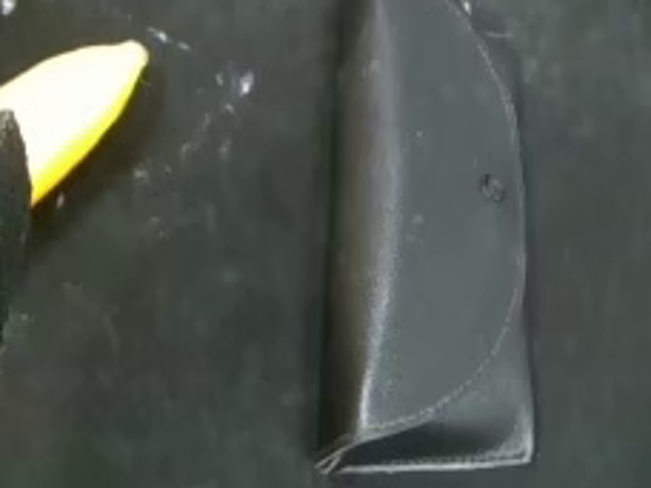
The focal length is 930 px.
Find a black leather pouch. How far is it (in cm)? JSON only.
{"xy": [429, 386], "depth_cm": 26.7}
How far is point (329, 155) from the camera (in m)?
0.332
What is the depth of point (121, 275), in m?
0.298
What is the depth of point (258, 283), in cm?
30.5
